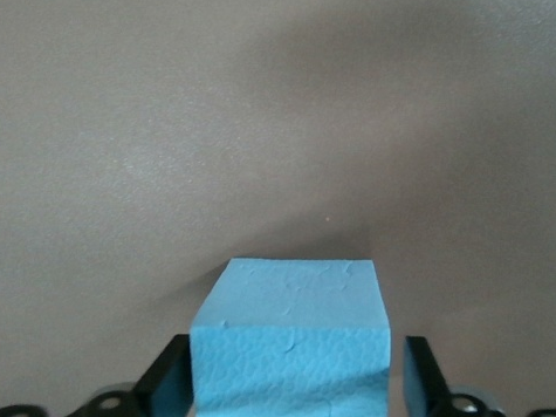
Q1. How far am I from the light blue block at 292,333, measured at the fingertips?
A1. Something like 1.6 inches.

